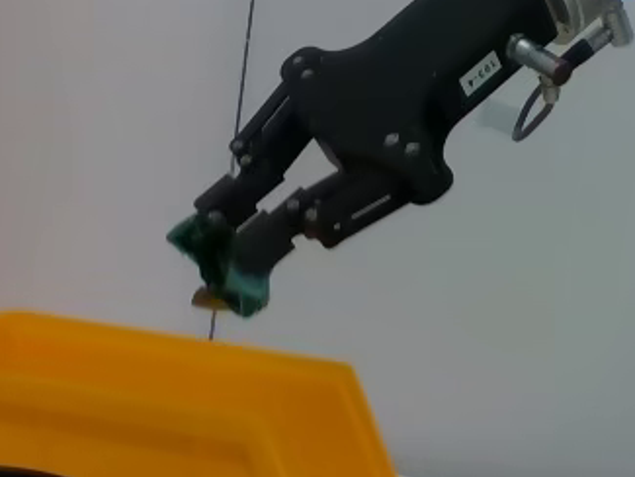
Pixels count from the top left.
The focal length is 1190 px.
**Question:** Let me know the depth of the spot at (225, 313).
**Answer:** 89.4 cm

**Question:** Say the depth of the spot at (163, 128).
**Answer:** 79.8 cm

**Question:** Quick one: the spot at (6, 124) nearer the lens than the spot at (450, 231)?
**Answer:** Yes

